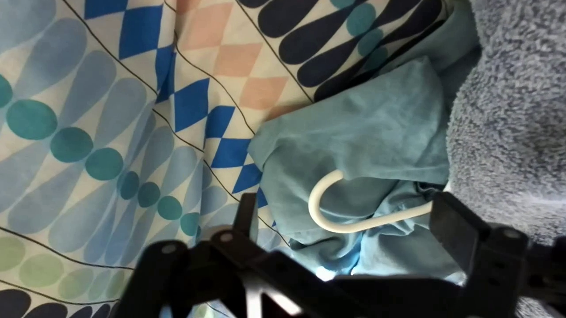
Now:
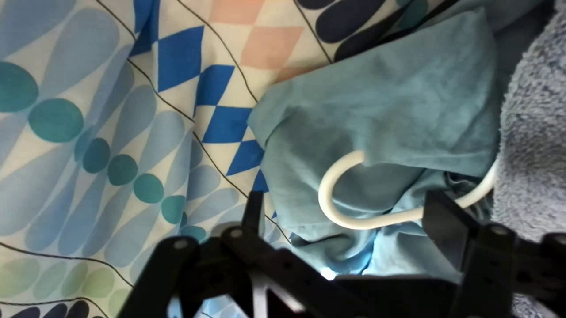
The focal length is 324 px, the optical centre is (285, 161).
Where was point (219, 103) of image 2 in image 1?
[224, 136]
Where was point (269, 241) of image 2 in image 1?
[269, 245]
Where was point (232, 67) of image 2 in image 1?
[233, 107]
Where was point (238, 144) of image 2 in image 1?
[240, 167]
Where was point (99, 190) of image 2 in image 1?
[132, 212]
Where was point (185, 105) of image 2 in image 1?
[196, 140]
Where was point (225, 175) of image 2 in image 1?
[231, 193]
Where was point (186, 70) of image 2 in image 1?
[196, 113]
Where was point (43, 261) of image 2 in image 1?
[95, 270]
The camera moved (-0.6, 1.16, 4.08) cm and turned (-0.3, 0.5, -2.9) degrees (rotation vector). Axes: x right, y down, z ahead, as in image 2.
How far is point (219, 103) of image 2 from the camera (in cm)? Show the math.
In image 1: (224, 136)
Lens distortion: small
Corrected for the turn = (224, 136) rotated by (0.3, -0.5, 2.9) degrees = (222, 131)
Disparity in y = 131 - 103 = 28 px
Pixels from centre = 131 - 161 = -30 px
Depth = (focal length * move down - pixels from centre * move ahead) / disparity = (324 * 1.16 - (-30) * 4.08) / 28 = (375.84 - (-122.4)) / 28 = 498.24 / 28 = 17.8 cm
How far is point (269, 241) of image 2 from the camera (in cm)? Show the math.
In image 1: (269, 245)
Lens distortion: small
Corrected for the turn = (269, 245) rotated by (0.3, -0.5, 2.9) degrees = (262, 242)
Disparity in x = 262 - 269 = -7 px, too small to triangulate
Depth by eye ~ 24.4 cm
